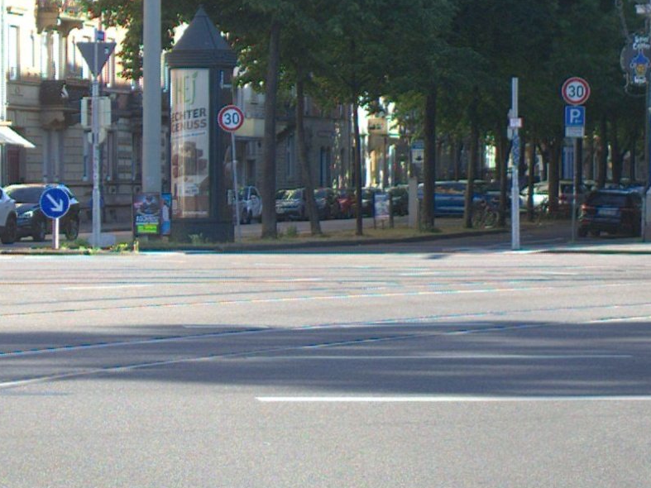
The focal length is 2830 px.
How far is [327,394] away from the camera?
57.2ft

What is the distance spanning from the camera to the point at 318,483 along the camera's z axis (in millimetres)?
12945

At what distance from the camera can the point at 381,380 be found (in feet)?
61.0

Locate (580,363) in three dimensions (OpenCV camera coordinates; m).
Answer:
(1.79, 0.83, 20.13)

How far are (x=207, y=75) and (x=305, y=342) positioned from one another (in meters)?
43.4

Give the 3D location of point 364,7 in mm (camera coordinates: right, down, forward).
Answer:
(933, -5666, 68593)

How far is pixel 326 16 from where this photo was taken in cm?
6867

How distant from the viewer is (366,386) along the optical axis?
18.2 metres

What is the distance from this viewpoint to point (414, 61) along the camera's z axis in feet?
262

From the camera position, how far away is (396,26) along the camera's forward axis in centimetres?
7454

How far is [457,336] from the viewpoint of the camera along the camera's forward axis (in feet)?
74.9

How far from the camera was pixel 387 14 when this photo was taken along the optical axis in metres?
68.9

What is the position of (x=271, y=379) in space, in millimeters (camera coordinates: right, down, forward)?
(-349, 872, 18409)
